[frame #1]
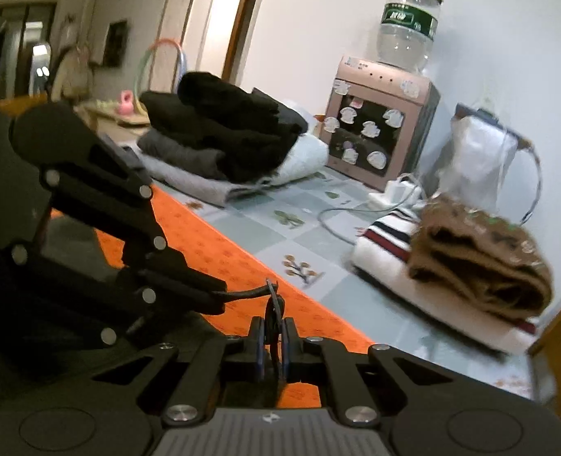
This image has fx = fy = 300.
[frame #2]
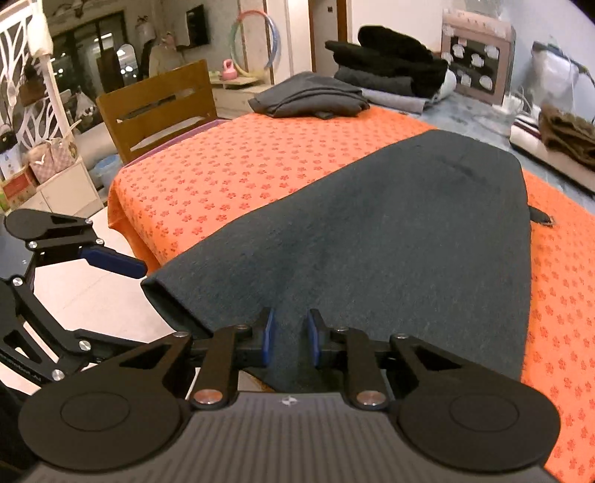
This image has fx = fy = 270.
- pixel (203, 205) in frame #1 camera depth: 47.3 centimetres
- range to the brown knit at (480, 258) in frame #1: 27.3 centimetres
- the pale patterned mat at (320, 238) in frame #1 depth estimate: 47.1 centimetres
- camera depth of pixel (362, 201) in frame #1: 69.9 centimetres
